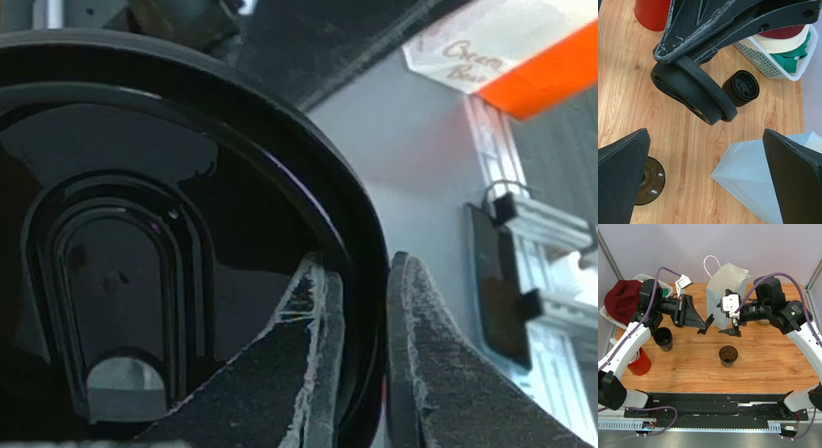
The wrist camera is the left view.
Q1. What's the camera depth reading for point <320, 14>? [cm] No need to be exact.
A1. Roughly 19 centimeters

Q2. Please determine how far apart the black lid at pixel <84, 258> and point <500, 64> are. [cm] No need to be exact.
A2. Roughly 90 centimeters

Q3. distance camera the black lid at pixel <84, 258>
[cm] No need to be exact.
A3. Roughly 15 centimeters

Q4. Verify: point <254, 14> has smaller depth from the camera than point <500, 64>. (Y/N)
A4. Y

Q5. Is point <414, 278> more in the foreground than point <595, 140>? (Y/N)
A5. Y

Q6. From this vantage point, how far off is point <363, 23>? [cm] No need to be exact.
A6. Roughly 18 centimeters

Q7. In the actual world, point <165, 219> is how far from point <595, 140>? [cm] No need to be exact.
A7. Roughly 357 centimeters

